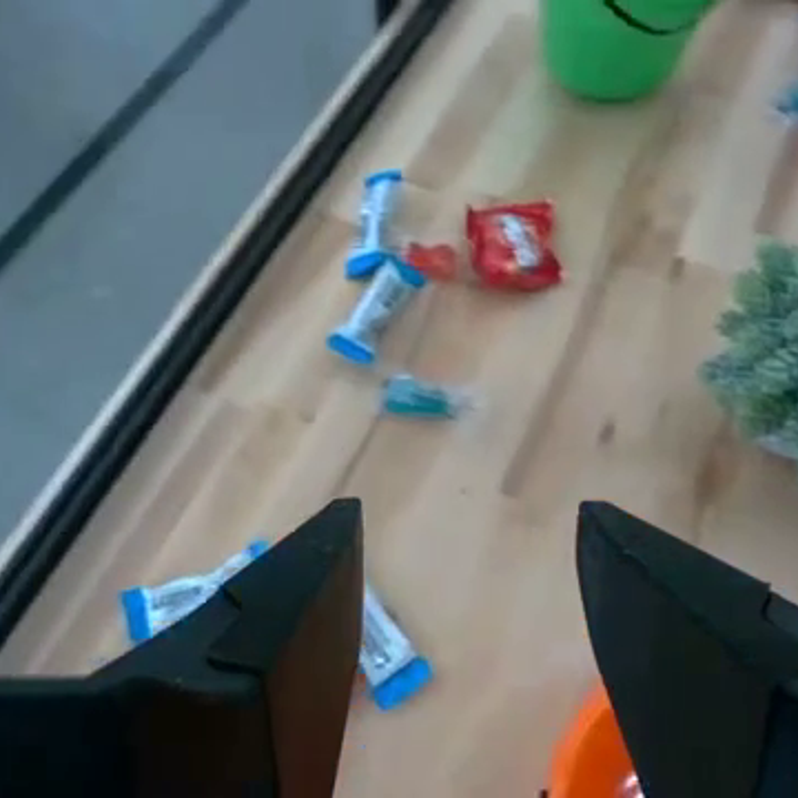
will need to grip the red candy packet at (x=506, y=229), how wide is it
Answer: Roughly 0.058m.
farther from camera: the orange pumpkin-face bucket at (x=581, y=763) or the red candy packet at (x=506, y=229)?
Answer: It's the red candy packet.
